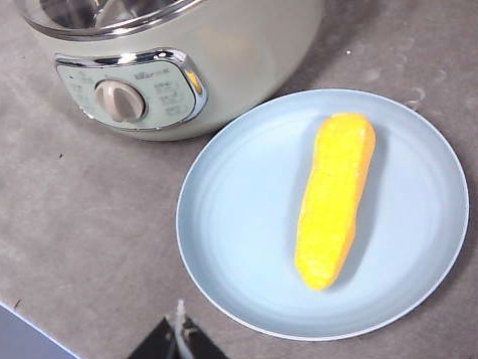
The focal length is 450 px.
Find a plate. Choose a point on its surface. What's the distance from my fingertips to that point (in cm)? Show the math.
Where the fingertips would meet: at (177, 327), depth ~ 13.4 cm
Plate: at (244, 185), depth ~ 37.4 cm
Forward = object depth - fingertip depth = 37.4 - 13.4 = 24.0 cm
Right of the fingertips ~ 5.5 cm
Down from the fingertips ~ -7.1 cm
Distance = sqrt(forward**2 + right**2 + down**2) = sqrt(24.0**2 + 5.5**2 + (-7.1)**2) = 25.6 cm
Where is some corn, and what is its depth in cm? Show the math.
Pixel: (344, 143)
Opposite edges: (312, 288), (351, 113)
Size in the image = sqrt((351 - 312)**2 + (288 - 113)**2) = 179 px
Real size ~ 13.0 cm
Distance from the camera = focal length * real size / size in the image = 450 * 13.0 / 179 = 32.7 cm
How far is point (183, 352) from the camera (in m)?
0.107
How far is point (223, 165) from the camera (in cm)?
38.3
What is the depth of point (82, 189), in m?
0.440
